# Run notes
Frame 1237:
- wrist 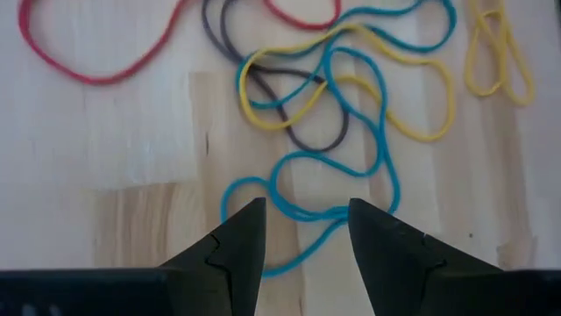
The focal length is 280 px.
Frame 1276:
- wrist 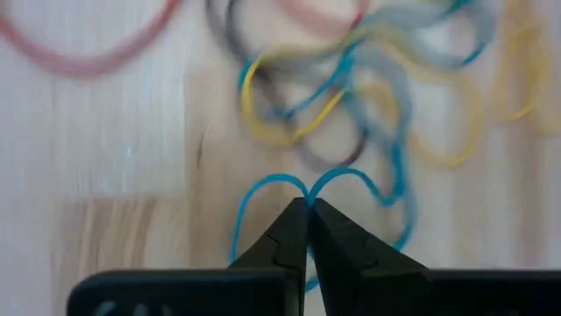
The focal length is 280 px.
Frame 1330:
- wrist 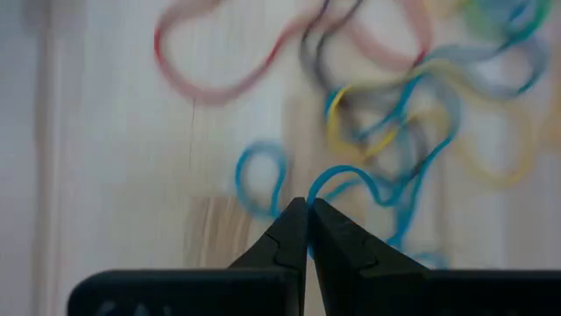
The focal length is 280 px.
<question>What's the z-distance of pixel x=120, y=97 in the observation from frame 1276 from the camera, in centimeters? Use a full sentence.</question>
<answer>The estimated depth of pixel x=120, y=97 in the observation from frame 1276 from the camera is 10 centimetres.</answer>
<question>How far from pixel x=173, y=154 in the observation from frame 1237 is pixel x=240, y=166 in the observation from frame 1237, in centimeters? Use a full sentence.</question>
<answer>Measured in 3D, the distance from pixel x=240, y=166 in the observation from frame 1237 to pixel x=173, y=154 in the observation from frame 1237 is 3 centimetres.</answer>
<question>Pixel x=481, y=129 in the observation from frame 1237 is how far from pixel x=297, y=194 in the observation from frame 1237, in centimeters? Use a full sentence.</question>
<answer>In the real scene, pixel x=297, y=194 in the observation from frame 1237 and pixel x=481, y=129 in the observation from frame 1237 are separated by 13 centimetres, point to point.</answer>
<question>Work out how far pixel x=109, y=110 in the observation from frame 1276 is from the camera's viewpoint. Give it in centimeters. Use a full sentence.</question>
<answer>The camera's distance to pixel x=109, y=110 in the observation from frame 1276 comes out to 10 centimetres.</answer>
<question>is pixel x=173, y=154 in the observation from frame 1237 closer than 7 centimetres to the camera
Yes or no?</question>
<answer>no</answer>
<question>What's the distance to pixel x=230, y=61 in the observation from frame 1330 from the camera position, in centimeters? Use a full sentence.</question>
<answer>Looking through the camera, pixel x=230, y=61 in the observation from frame 1330 is about 13 centimetres away.</answer>
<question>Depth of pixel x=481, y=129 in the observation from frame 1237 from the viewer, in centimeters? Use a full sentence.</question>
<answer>The distance from the camera to pixel x=481, y=129 in the observation from frame 1237 is 18 centimetres.</answer>
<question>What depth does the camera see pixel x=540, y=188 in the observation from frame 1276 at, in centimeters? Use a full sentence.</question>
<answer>The depth of pixel x=540, y=188 in the observation from frame 1276 is 18 centimetres.</answer>
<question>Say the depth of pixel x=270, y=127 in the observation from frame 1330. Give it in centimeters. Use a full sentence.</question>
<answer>Pixel x=270, y=127 in the observation from frame 1330 sits 14 centimetres from the camera.</answer>
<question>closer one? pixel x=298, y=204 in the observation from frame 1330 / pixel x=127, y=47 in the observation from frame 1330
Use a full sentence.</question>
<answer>Of pixel x=298, y=204 in the observation from frame 1330 and pixel x=127, y=47 in the observation from frame 1330, the one in front from the camera's view is pixel x=298, y=204 in the observation from frame 1330.</answer>
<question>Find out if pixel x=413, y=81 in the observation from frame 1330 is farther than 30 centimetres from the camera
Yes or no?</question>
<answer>no</answer>
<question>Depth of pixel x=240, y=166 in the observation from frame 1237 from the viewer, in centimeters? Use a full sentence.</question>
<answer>Relative to the camera, pixel x=240, y=166 in the observation from frame 1237 sits at a depth of 13 centimetres.</answer>
